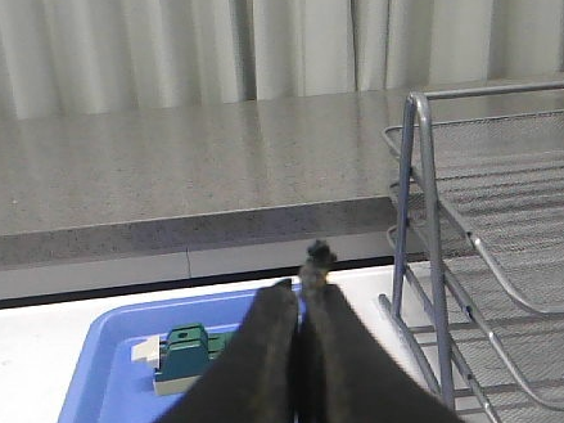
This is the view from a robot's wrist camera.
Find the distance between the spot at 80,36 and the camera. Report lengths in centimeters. 126.2 centimeters.
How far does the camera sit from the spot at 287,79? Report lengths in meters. 1.358 meters.
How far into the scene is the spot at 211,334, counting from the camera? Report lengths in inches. 24.5 inches.
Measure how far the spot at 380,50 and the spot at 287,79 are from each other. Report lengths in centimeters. 21.0 centimeters.
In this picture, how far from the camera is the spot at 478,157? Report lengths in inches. 26.9 inches.
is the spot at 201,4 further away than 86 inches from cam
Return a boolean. False
